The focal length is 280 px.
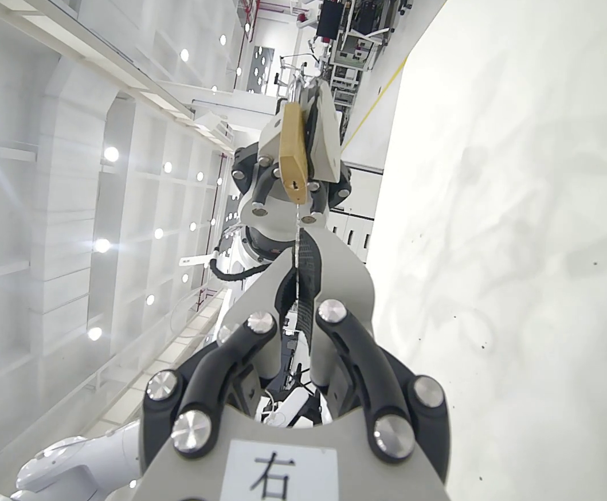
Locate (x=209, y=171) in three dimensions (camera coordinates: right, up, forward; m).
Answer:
(-2.155, 1.860, 6.289)

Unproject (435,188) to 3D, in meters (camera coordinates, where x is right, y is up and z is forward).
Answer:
(0.161, 0.075, 0.342)

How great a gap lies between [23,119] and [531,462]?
13.817 ft

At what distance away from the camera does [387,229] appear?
49.7 centimetres

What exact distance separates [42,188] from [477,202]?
414.8 centimetres

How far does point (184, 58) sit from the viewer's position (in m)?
4.49

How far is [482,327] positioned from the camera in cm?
22.2

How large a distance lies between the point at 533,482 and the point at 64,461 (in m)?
0.61

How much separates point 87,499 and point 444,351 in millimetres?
610

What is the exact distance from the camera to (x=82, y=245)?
3.44 m

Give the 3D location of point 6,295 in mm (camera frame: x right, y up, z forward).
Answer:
(-3317, -508, 2651)

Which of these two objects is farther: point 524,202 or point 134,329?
point 134,329

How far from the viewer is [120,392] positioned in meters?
4.50

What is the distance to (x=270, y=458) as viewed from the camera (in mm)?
53

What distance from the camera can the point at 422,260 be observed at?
344 millimetres

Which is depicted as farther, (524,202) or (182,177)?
(182,177)

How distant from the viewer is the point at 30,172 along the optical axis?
2695 millimetres

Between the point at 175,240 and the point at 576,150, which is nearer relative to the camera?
the point at 576,150

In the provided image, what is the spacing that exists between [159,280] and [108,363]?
1.70 metres

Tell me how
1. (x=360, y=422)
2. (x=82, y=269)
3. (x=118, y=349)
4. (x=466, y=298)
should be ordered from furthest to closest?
(x=118, y=349)
(x=82, y=269)
(x=466, y=298)
(x=360, y=422)

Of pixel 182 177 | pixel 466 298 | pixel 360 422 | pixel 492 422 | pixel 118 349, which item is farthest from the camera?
pixel 182 177

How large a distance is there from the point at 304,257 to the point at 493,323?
0.18 metres

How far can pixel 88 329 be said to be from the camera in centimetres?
378.3
